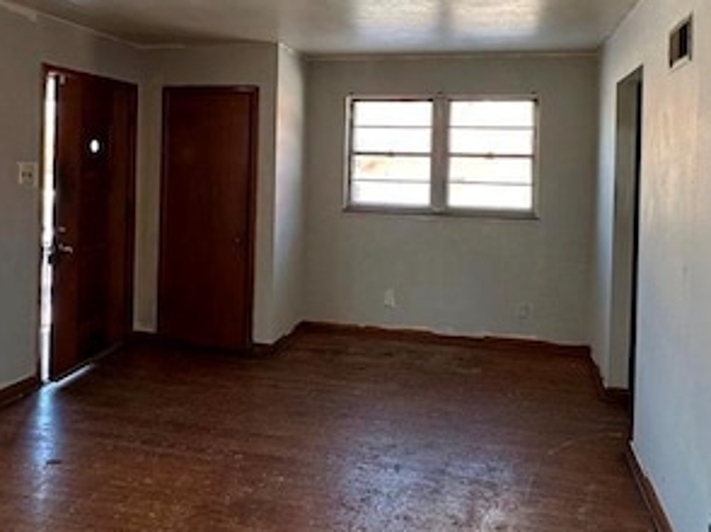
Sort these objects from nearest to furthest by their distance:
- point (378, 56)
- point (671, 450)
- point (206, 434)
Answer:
point (671, 450) < point (206, 434) < point (378, 56)

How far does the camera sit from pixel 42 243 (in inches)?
172

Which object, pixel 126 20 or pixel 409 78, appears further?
pixel 409 78

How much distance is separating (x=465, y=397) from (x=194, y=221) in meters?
2.42

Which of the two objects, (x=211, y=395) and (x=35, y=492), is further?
(x=211, y=395)

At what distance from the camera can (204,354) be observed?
17.4 ft

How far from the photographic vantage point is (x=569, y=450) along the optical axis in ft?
12.2

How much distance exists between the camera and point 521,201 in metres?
5.42

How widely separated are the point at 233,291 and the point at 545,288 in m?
2.45

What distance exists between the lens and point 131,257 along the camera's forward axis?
213 inches

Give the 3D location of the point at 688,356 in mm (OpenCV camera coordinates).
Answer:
(1204, 308, 2498)

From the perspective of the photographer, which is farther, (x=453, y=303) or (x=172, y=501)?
(x=453, y=303)

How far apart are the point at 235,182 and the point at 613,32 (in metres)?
2.90

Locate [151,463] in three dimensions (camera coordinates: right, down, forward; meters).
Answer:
(-1.00, 0.93, 3.51)

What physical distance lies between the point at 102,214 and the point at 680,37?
4021 mm

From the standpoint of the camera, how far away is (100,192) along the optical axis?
492cm

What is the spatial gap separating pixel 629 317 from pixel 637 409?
0.97m

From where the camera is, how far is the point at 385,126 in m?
5.59

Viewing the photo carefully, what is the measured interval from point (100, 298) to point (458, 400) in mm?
2682

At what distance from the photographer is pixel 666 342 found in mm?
2867

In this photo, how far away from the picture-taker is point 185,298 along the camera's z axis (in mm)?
5385

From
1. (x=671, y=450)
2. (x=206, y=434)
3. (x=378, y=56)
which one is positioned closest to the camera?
(x=671, y=450)

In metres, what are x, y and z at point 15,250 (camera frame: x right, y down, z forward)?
(-2.05, -0.13, 4.13)
